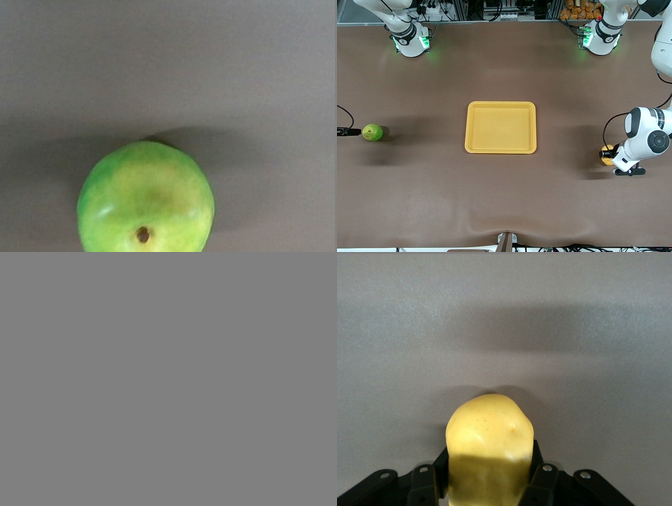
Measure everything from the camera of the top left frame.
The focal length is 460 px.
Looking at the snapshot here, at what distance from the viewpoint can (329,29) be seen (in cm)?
26.9

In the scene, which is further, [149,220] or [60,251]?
[60,251]

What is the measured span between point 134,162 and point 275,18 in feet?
0.38

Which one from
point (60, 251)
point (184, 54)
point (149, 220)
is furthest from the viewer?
point (60, 251)

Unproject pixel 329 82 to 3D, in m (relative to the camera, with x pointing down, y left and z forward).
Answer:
(-0.027, -0.100, 0.282)

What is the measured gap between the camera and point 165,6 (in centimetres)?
26.7

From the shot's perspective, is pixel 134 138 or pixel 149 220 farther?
pixel 134 138

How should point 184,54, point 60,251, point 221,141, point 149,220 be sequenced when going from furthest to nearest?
point 60,251 > point 221,141 > point 184,54 > point 149,220

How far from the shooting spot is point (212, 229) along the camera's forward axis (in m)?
0.33

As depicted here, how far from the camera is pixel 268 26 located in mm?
270

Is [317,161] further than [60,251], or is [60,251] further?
[60,251]

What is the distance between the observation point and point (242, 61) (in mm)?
278

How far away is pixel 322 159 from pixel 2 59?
21.4 centimetres

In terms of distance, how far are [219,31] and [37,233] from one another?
0.638ft

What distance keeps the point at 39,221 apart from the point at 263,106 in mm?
178

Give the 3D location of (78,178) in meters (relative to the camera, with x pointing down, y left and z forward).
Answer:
(0.036, 0.061, 0.314)

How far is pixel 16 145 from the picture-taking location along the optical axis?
30.5 cm

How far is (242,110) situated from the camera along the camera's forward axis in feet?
0.95

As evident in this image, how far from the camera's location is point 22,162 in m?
0.31

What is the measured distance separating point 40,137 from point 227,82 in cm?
12.7

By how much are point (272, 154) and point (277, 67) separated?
2.32 inches

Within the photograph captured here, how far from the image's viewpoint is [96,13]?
0.27 m

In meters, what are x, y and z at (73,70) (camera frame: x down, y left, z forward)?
(-0.034, 0.057, 0.283)
